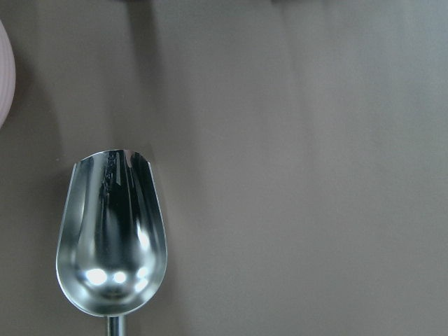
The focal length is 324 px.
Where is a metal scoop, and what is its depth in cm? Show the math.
Position in the image: (113, 245)
Edge pixels: (58, 242), (166, 242)
Apparent size = 166 - 58 = 108 px
True size ≈ 9.4 cm
Depth = focal length · true size / apparent size = 324 · 9.4 / 108 = 28.2 cm
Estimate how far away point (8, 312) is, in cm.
32.1
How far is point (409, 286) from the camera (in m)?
0.34
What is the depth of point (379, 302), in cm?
33.9
